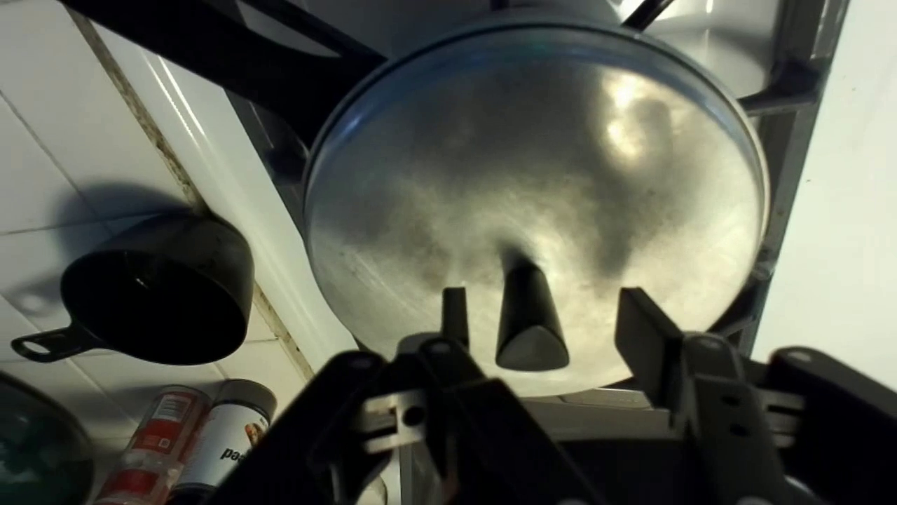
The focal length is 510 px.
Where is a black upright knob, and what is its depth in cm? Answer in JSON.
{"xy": [531, 316], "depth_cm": 15.2}
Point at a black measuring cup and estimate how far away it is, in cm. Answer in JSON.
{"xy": [160, 280], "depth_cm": 31.4}
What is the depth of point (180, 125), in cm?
25.4
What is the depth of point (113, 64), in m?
0.236
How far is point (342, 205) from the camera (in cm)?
16.6
